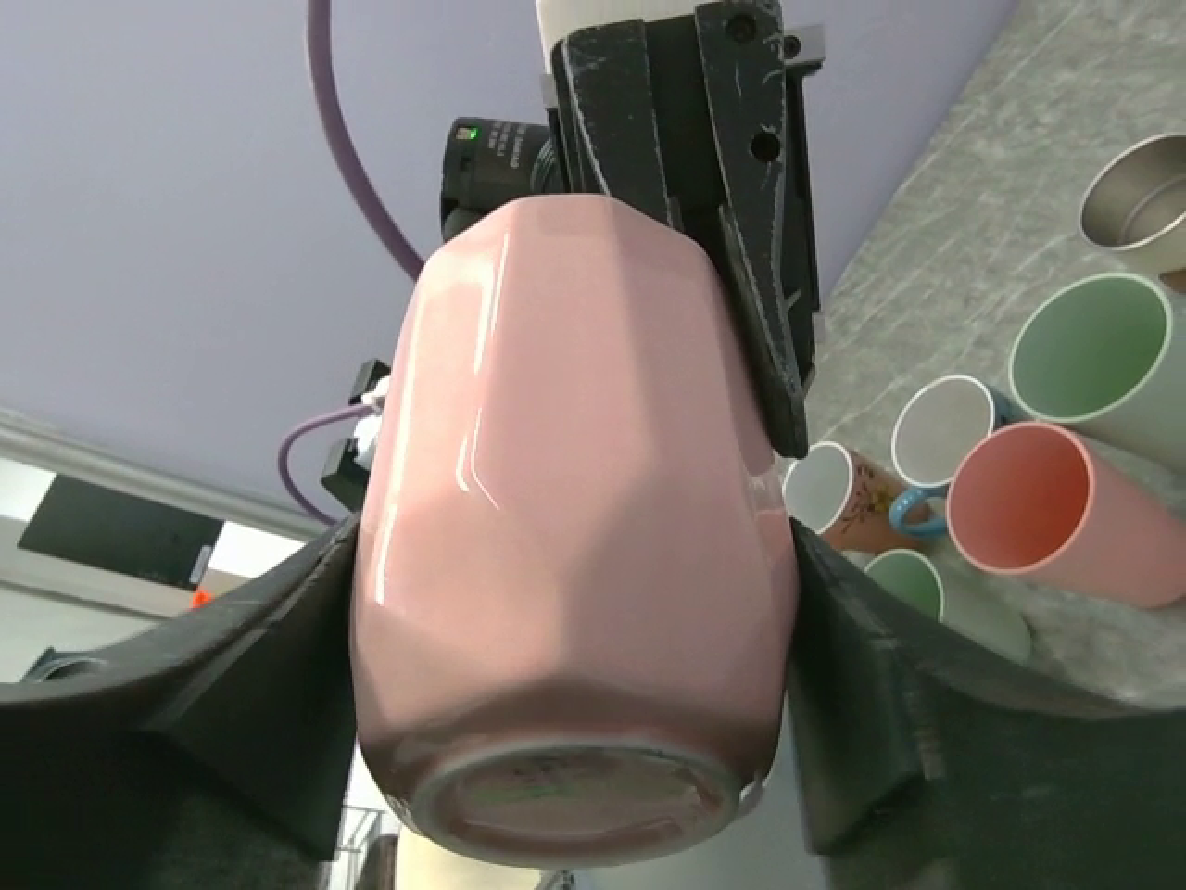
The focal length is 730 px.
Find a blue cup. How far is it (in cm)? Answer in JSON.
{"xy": [957, 408], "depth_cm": 50.6}
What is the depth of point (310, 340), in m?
0.768
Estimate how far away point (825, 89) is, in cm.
75.5
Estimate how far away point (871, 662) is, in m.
0.083
